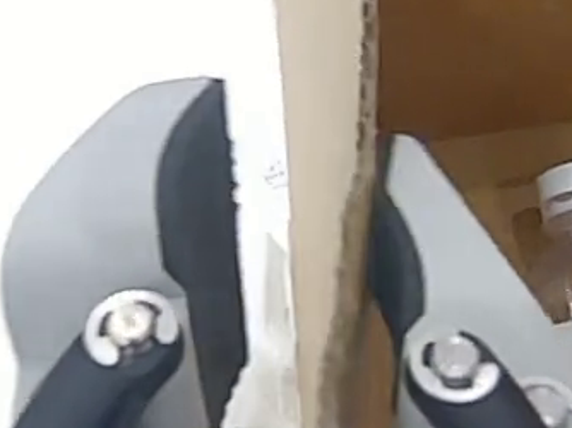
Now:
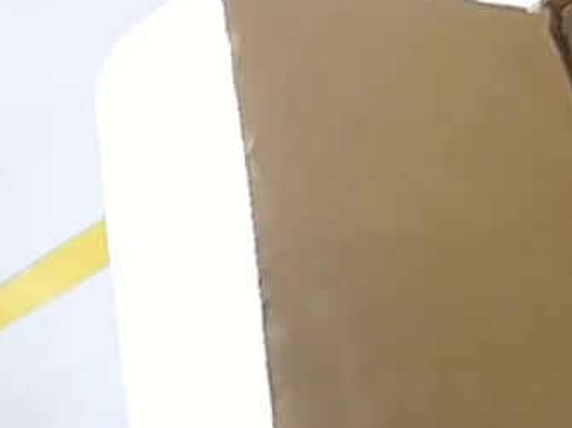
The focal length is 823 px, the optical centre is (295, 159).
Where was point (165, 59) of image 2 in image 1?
out of view
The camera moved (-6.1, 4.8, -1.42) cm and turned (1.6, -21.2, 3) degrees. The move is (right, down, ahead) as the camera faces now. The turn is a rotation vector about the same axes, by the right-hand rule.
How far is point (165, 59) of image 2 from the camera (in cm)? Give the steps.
Match in image 1: out of view, so can't triangulate
Estimated depth: about 64.4 cm
